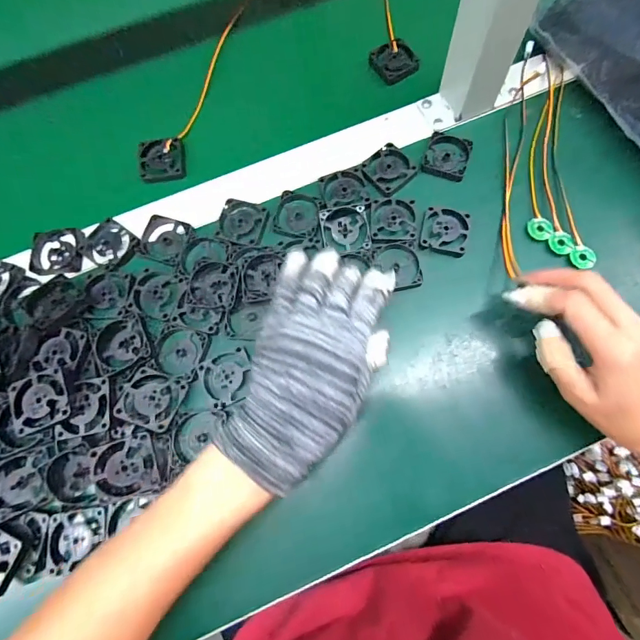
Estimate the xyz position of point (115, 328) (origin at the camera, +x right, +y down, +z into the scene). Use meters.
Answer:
(-0.165, 0.006, 0.341)

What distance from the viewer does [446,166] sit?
356mm

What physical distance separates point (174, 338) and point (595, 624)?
0.459 meters

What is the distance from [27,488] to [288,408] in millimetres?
224

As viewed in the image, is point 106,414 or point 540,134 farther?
point 540,134

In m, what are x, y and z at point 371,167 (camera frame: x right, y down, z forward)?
(0.047, -0.140, 0.355)

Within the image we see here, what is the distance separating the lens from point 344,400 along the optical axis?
255 millimetres

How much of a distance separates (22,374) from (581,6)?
0.556 m

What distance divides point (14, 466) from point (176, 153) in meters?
0.289

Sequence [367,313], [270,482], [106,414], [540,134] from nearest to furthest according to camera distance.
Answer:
1. [270,482]
2. [367,313]
3. [106,414]
4. [540,134]

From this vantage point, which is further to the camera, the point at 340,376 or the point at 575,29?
the point at 575,29

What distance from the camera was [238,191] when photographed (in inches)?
14.39

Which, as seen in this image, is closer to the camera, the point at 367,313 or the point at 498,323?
the point at 367,313

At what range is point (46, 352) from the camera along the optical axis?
334 millimetres

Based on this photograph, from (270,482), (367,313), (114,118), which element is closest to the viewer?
(270,482)

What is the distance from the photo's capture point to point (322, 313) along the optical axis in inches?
10.32

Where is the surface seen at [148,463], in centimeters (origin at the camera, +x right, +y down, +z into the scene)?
(-12.4, 10.4, 31.2)

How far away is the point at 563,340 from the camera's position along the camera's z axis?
0.263 meters

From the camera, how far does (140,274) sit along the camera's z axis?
0.354 meters

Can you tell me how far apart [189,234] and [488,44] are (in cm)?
29.0

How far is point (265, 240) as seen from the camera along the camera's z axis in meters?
0.351

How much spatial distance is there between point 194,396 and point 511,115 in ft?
1.258

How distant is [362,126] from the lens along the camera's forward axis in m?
0.378
